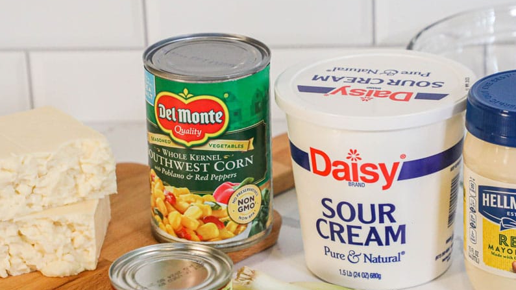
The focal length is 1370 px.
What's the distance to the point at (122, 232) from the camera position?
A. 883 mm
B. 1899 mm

A.

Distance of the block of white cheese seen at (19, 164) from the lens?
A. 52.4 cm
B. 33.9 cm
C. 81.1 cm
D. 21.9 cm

C.

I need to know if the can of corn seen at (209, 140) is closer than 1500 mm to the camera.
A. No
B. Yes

B.

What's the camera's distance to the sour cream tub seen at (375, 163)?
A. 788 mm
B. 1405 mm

A.

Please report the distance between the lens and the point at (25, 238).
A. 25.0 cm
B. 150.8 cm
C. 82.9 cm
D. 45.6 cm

C.

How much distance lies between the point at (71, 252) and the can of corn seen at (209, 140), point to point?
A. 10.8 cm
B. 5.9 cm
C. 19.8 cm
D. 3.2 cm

A.

